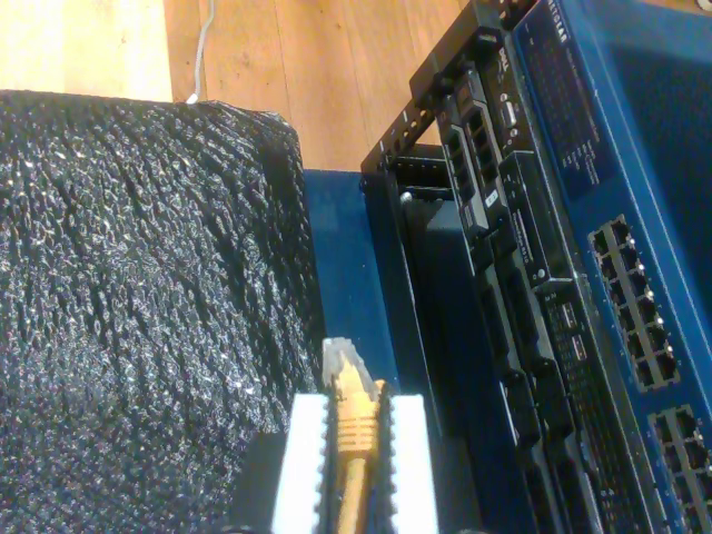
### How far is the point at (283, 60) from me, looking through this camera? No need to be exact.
1.74 m.

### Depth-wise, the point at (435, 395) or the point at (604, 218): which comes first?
The point at (604, 218).

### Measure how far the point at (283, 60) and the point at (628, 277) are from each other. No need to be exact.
1.53 m.

